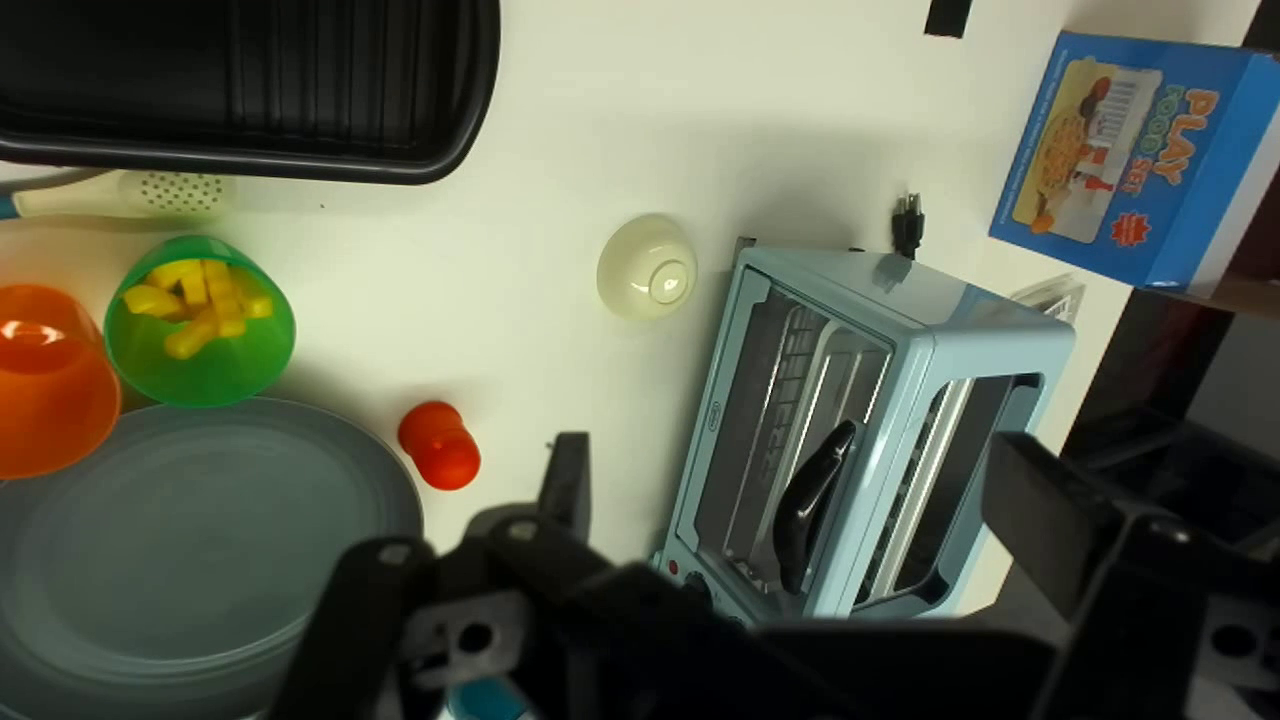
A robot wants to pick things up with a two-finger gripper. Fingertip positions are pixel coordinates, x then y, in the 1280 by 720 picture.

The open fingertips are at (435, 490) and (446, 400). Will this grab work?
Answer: Yes

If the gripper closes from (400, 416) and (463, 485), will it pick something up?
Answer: Yes

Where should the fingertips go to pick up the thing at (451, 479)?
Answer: [[424, 494], [455, 398]]

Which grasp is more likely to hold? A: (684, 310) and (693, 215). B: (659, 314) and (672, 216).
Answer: B

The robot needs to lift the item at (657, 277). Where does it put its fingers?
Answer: [[601, 304], [689, 235]]

